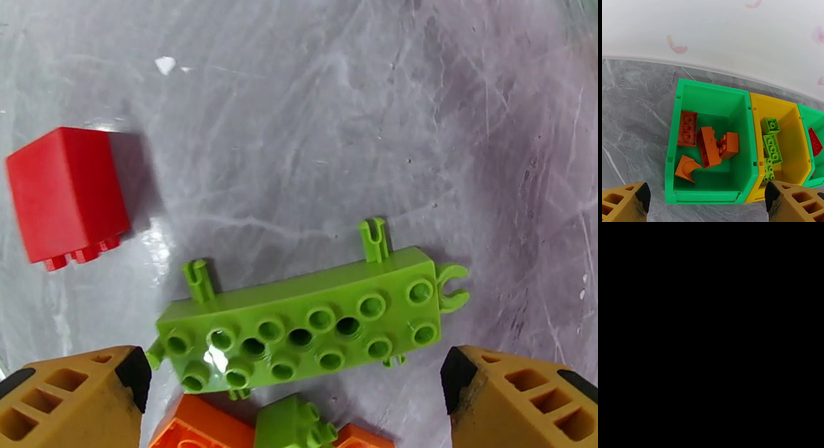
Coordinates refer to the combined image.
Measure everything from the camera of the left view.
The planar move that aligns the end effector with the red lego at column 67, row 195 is 7.1 cm to the left and 4.6 cm up.
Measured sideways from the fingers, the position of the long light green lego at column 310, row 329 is 0.3 cm to the right.
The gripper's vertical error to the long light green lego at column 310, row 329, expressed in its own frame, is 0.3 cm up.
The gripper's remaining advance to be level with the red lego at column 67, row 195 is 2.1 cm.
